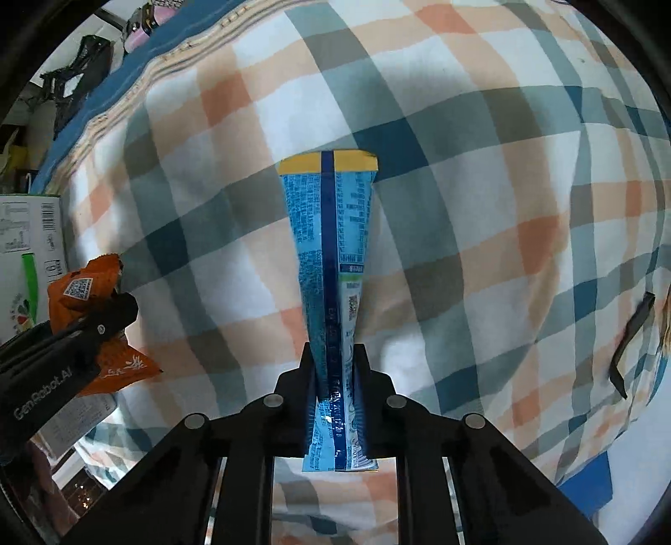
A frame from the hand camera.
Estimate depth: the spot at 490,197.
[A] 45 cm
[B] 22 cm
[C] 5 cm
[D] 10 cm
D
distance camera the blue packet located at 331,267
[A] 4 cm
[B] 9 cm
[C] 20 cm
B
Find the depth of the spot at 411,73.
[A] 32 cm
[B] 9 cm
[C] 18 cm
B
In this picture, how far from the camera is the spot at 451,332?
[A] 12 cm
[B] 8 cm
A
What distance is the spot at 449,395 from the camera at?
[A] 3 cm
[B] 27 cm
[C] 13 cm
[D] 6 cm
C
